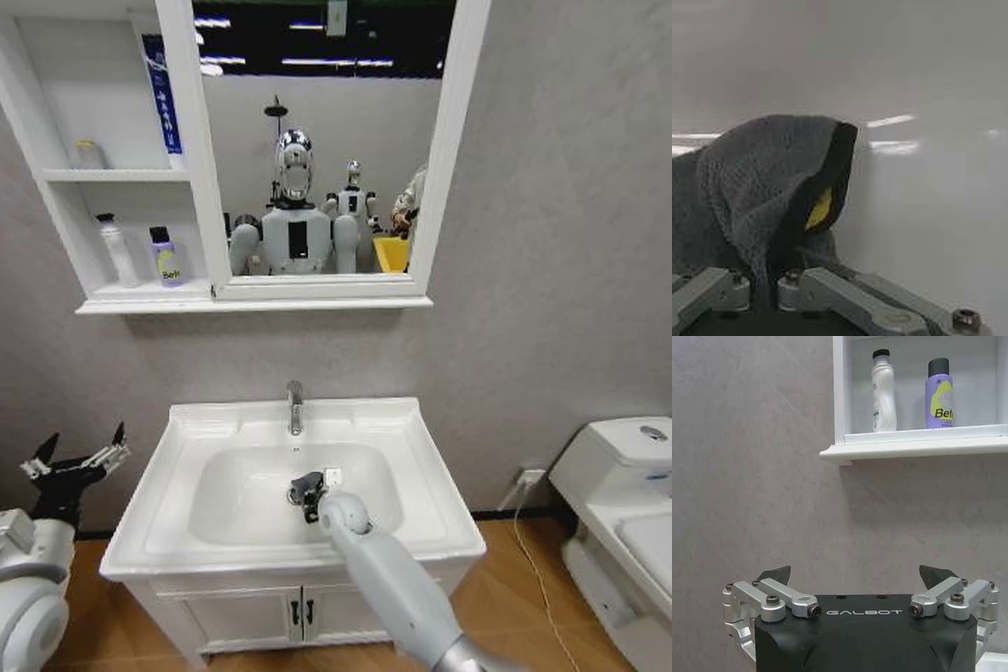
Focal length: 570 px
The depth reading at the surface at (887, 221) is 0.246 m.
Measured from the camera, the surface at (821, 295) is 0.151 m away.
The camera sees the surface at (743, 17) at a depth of 0.229 m.
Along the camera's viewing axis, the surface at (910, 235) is 0.243 m out.
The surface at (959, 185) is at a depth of 0.247 m.
